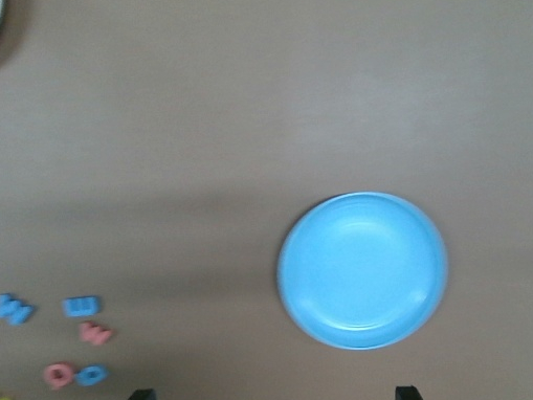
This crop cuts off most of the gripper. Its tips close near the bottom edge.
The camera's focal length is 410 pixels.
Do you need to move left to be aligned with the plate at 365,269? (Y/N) N
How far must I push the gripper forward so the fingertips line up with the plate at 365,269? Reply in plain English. The approach-axis offset between the TCP and the plate at 365,269 is 13.5 in.
